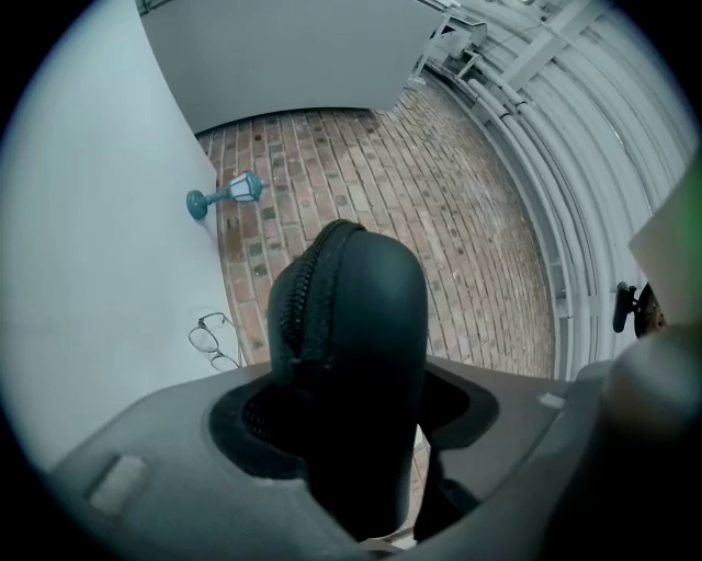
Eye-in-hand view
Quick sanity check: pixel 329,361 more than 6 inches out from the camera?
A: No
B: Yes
A
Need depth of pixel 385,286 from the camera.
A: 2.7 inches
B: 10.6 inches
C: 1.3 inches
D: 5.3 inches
A
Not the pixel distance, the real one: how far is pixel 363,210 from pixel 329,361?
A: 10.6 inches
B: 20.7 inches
B
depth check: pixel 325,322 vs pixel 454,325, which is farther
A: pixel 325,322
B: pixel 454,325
B
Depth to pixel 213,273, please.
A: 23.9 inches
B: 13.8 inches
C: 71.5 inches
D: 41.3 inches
B
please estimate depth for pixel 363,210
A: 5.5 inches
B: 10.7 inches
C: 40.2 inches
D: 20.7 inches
D
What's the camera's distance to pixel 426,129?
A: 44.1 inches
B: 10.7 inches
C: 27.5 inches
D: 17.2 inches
C
